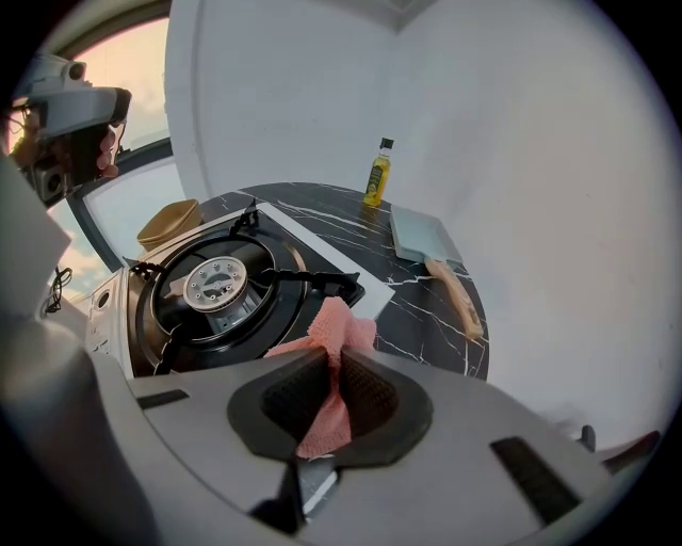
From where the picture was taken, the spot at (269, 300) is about 129 millimetres away.
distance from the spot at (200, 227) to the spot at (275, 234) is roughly 124 millimetres
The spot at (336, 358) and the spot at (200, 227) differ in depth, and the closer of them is the spot at (336, 358).
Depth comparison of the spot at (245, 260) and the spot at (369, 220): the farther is the spot at (369, 220).
